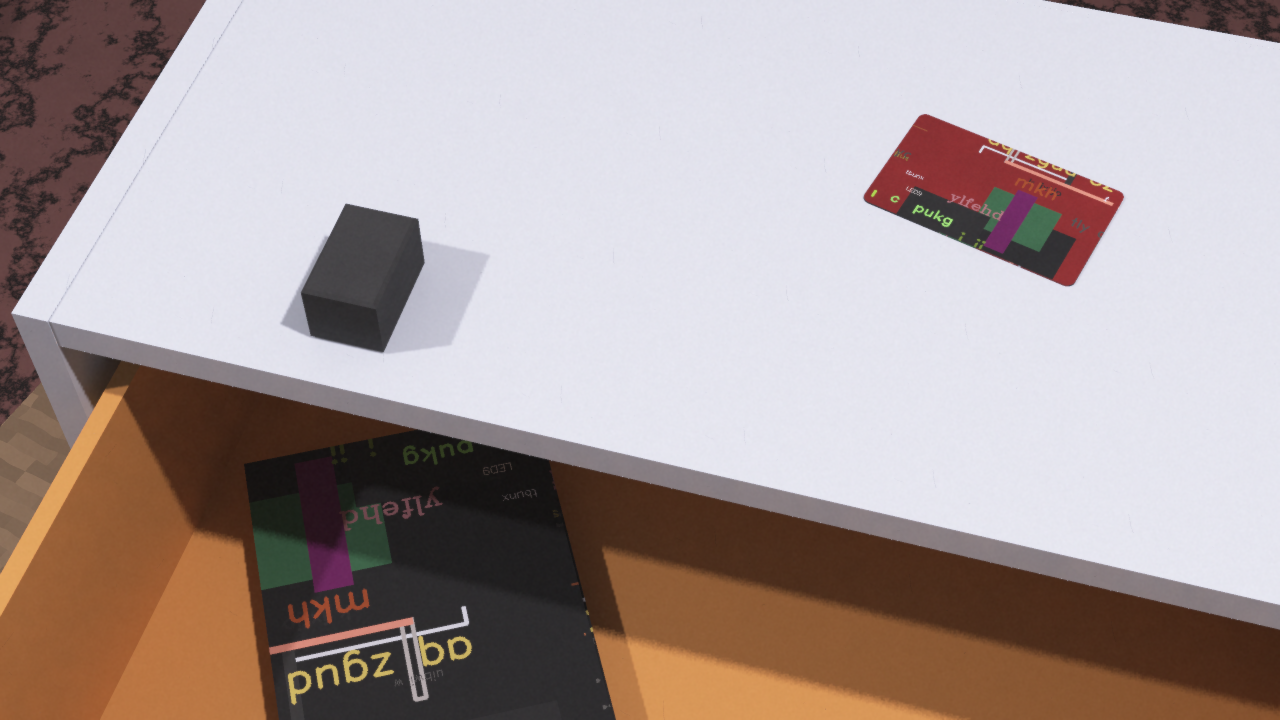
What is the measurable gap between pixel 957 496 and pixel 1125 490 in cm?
5.7

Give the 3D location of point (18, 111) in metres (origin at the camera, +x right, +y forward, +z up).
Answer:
(-0.819, 2.416, 0.327)

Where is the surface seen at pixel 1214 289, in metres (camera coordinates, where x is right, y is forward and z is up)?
(0.211, 0.672, 0.026)

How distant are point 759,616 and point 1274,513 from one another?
0.232 meters

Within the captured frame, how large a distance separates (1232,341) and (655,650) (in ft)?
0.862

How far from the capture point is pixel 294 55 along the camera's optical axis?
2.452 ft

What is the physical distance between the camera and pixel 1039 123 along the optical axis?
72.3cm

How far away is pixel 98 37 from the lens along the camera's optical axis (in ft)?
8.207

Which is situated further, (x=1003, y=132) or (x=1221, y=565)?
(x=1003, y=132)

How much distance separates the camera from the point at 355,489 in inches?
30.98

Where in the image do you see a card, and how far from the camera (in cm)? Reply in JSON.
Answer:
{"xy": [995, 199], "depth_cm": 69.8}

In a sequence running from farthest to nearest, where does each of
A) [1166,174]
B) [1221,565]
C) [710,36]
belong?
1. [710,36]
2. [1166,174]
3. [1221,565]

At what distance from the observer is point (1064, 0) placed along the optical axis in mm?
2545

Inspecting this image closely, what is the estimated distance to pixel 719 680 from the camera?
2.465 ft

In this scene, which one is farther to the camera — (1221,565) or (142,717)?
(142,717)

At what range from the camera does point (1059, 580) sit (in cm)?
78.0

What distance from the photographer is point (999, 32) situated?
0.755m
